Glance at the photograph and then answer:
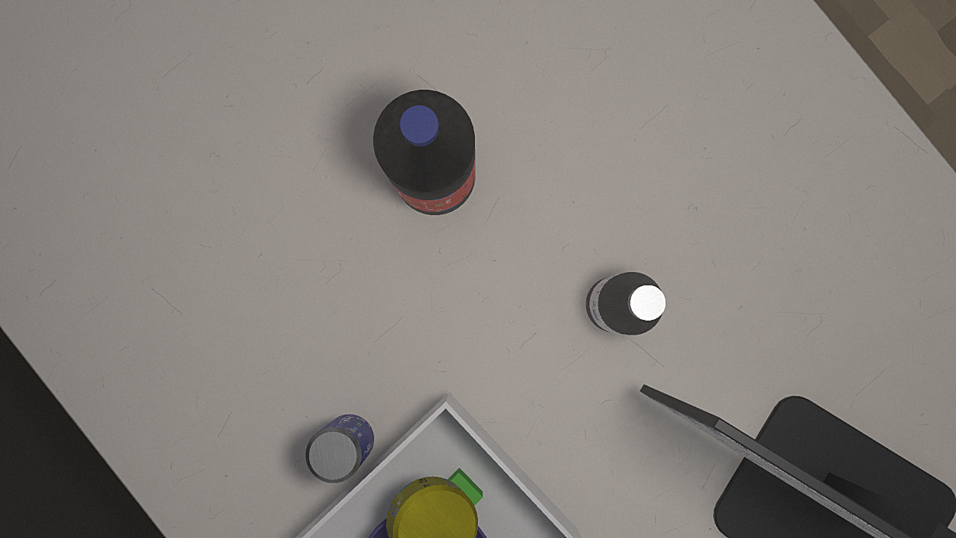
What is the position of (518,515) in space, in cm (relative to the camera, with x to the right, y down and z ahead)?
(4.3, 26.3, 113.2)

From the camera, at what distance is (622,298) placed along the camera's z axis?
962 mm

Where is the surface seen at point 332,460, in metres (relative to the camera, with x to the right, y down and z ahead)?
(-0.137, 0.181, 1.004)

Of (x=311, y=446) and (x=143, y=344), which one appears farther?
(x=143, y=344)

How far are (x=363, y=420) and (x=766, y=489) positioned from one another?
433mm

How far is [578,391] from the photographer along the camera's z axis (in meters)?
1.14

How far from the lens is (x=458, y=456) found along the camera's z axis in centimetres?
113.4

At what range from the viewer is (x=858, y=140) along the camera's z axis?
1151 mm

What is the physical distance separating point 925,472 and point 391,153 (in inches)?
26.46

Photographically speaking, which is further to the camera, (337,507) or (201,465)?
(201,465)

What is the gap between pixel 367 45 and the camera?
1155 millimetres

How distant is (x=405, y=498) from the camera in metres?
1.01

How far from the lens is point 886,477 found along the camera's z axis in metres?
1.13

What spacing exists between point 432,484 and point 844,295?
49.0 cm

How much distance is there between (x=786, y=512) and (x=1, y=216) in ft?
2.94

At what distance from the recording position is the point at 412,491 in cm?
101.3

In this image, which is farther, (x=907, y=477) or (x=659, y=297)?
(x=907, y=477)
